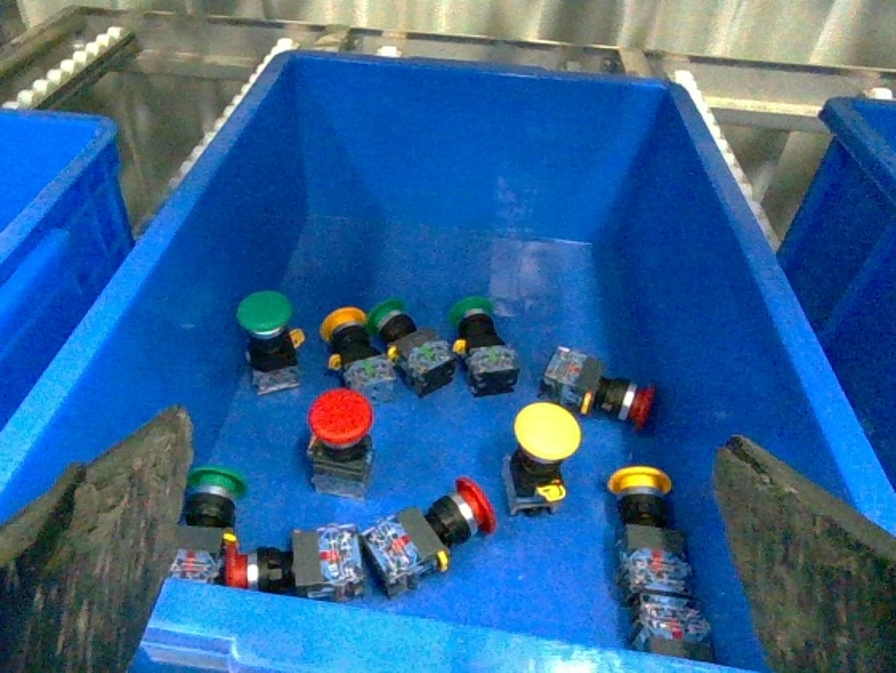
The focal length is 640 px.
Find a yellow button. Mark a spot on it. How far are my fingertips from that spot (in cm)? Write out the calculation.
Where the fingertips would meet: at (450, 432), depth ≈ 10.2 cm
Yellow button: at (548, 432), depth ≈ 39.6 cm
Forward = object depth - fingertip depth = 39.6 - 10.2 = 29.4 cm
Right of the fingertips ≈ 8.7 cm
Down from the fingertips ≈ 6.2 cm
Distance = √(forward² + right² + down²) = √(29.4² + 8.7² + 6.2²) = 31.3 cm
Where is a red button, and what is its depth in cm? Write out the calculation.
Pixel: (342, 413)
Opposite edges: (309, 418), (371, 418)
Size in the image = 371 - 309 = 62 px
Actual size ≈ 3.9 cm
Distance = focal length · actual size / size in the image = 640 · 3.9 / 62 = 40.3 cm
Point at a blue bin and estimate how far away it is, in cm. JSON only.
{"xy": [577, 200], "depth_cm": 62.5}
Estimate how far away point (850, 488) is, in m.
0.243
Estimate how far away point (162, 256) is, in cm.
34.2
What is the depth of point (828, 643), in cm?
7.8
